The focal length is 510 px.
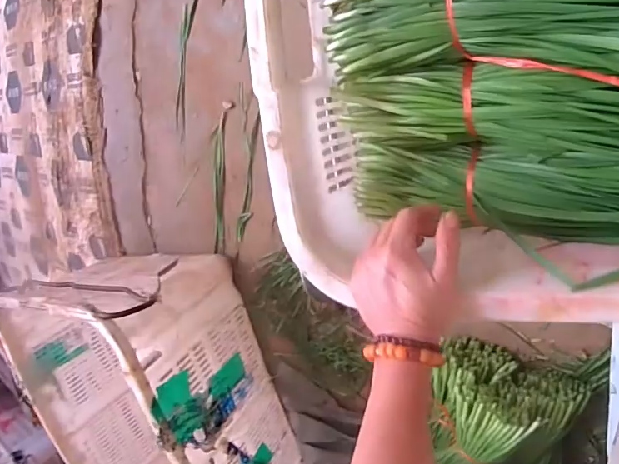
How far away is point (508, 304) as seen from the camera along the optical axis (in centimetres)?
34.5

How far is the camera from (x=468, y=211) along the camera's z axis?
418 mm

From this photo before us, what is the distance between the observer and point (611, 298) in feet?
0.99

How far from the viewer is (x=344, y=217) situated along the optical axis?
1.522 ft

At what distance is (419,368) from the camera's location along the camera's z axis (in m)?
0.34

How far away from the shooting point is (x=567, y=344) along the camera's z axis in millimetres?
712

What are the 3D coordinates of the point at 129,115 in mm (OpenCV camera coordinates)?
(-411, -236, 1066)

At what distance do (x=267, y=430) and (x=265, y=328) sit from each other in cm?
22.1

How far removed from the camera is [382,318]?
372 millimetres

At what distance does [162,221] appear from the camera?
3.667ft

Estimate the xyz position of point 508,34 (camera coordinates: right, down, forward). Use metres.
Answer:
(0.146, -0.149, 0.343)

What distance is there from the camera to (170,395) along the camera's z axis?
0.79 m

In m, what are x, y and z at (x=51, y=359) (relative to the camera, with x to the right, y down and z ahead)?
(-0.594, 0.291, 1.017)
